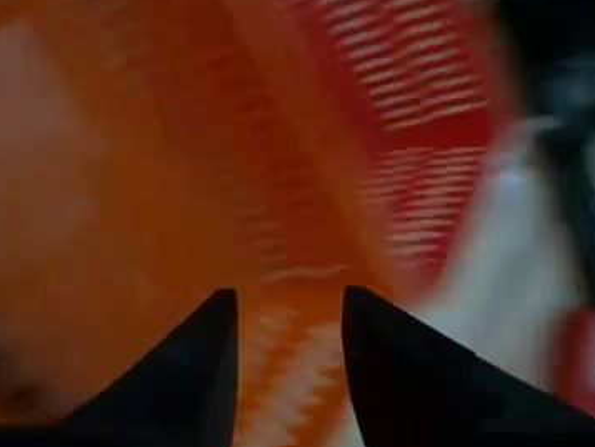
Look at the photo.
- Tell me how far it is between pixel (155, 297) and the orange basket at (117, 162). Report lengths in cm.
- 4.5 cm
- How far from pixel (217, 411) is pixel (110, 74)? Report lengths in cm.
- 12.3 cm
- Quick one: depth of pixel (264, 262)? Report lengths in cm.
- 19.8 cm
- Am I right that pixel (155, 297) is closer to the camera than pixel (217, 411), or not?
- nope
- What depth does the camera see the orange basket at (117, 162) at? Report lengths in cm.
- 16.3 cm
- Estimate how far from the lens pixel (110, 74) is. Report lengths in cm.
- 16.1 cm
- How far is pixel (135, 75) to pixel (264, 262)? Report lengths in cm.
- 7.9 cm
